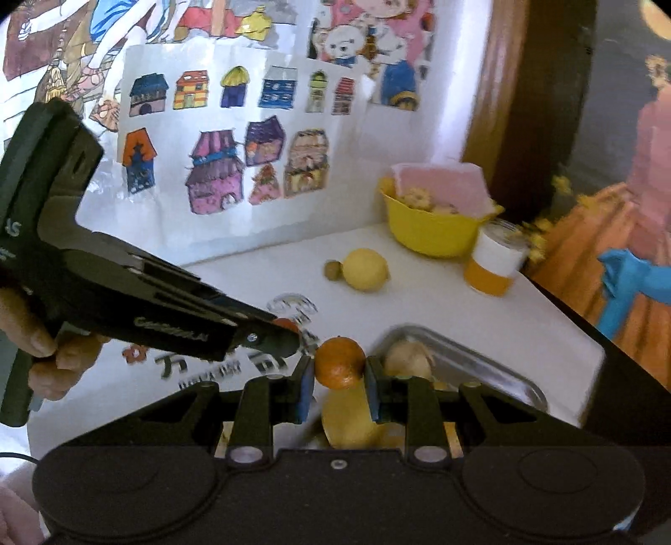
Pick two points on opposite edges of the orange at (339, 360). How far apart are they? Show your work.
Physical size ≈ 2.3 cm
Edge pixels: (339, 336), (340, 389)
Size in the image = sqrt((340 - 339)^2 + (389 - 336)^2) = 53 px
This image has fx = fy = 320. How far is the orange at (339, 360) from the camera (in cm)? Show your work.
Depth = focal length * physical size / size in the image = 320 * 2.3 / 53 = 13.9 cm
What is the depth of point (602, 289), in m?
0.536
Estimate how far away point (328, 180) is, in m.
0.470
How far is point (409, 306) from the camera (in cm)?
40.4
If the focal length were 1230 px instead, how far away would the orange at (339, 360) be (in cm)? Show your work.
Depth = focal length * physical size / size in the image = 1230 * 2.3 / 53 = 53.4 cm
